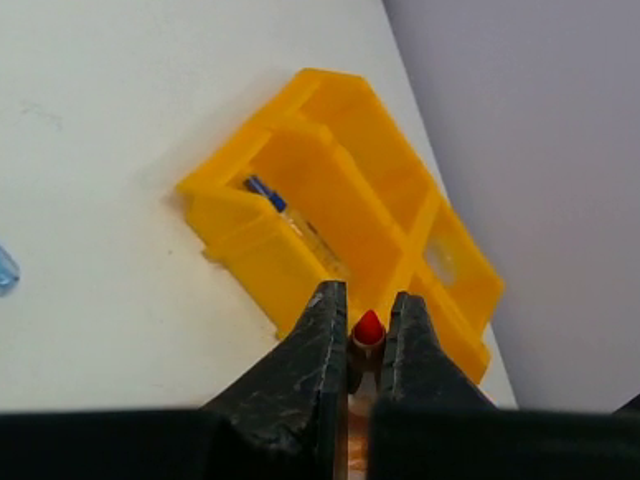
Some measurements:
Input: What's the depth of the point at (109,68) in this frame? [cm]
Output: ~50.2 centimeters.
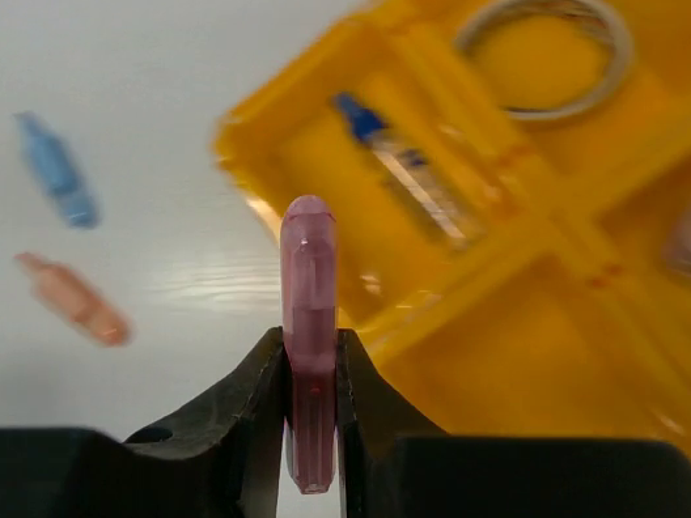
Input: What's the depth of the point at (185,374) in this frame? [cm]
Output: ~35.5 centimeters.
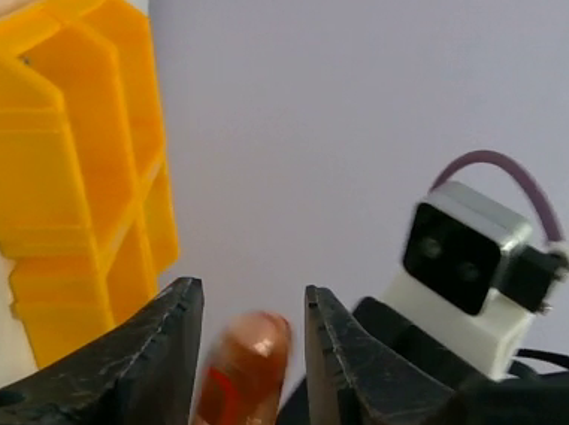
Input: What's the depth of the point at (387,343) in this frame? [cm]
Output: ~22.3 centimeters.
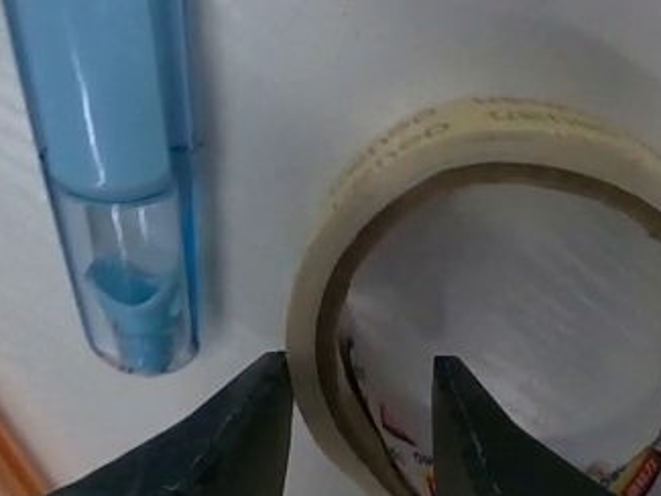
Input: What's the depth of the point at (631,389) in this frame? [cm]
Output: ~15.8 centimeters.
